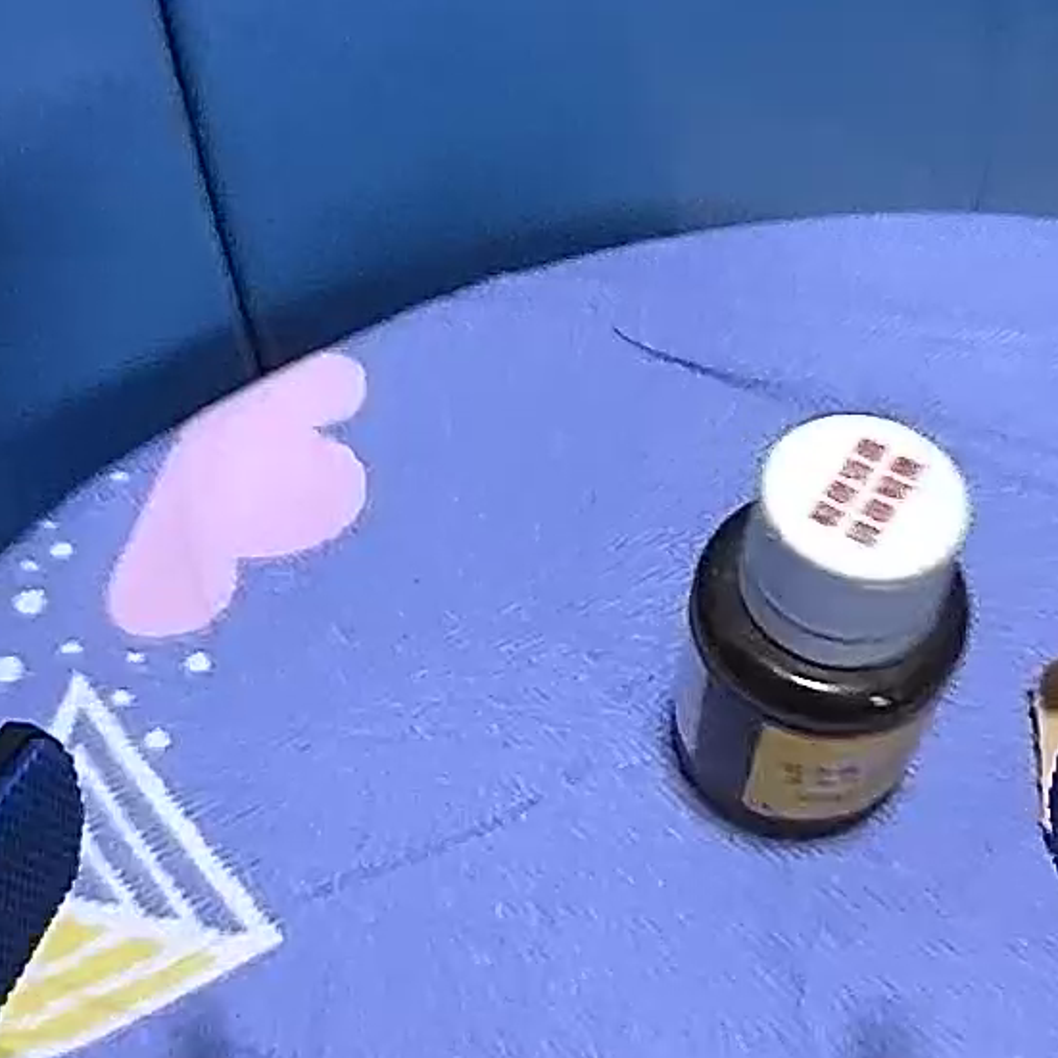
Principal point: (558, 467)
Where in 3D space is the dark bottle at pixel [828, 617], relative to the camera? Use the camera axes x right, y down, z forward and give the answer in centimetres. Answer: (3.7, 2.7, 15.8)
